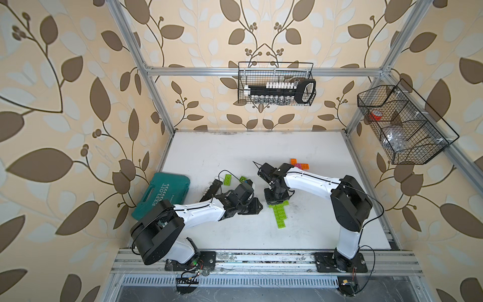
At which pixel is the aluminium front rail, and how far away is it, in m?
(228, 263), 0.766 m
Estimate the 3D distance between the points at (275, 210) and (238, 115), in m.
0.613
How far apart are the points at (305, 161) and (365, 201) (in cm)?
57.9
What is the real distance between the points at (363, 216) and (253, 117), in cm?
83.1
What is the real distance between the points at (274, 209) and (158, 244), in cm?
57.8
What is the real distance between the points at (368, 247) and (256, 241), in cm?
43.8
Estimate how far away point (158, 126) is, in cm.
115.3
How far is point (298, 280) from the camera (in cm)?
71.8
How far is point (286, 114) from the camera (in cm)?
116.8
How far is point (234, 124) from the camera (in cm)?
121.9
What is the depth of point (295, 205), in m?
0.909
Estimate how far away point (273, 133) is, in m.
1.223
